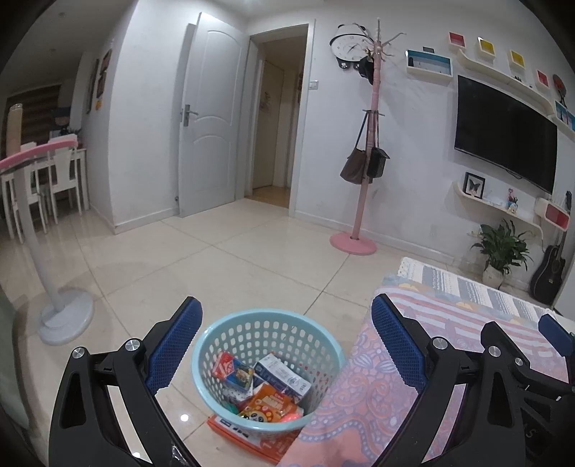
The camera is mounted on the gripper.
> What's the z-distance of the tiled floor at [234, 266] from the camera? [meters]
1.256 m
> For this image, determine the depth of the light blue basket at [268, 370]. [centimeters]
44.5 cm
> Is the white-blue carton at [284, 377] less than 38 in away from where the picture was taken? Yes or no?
Yes
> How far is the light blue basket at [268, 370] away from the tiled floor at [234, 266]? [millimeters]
866 mm
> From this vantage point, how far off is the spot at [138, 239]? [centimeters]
141.8 cm
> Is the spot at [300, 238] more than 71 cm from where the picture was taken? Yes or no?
Yes
